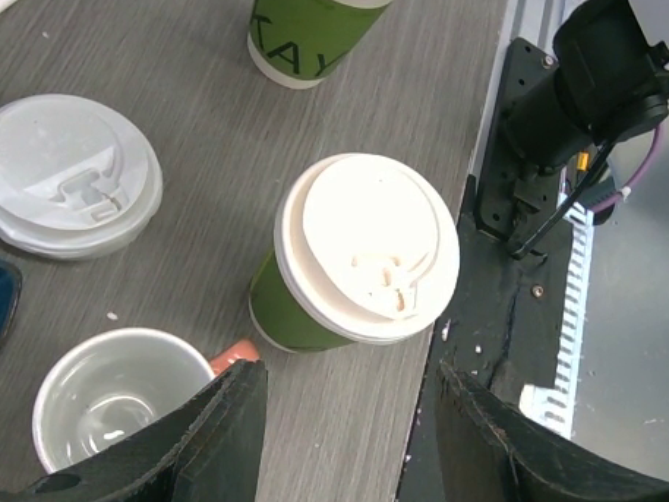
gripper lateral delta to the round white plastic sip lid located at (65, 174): left by 14 centimetres
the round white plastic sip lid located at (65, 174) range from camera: 29 centimetres
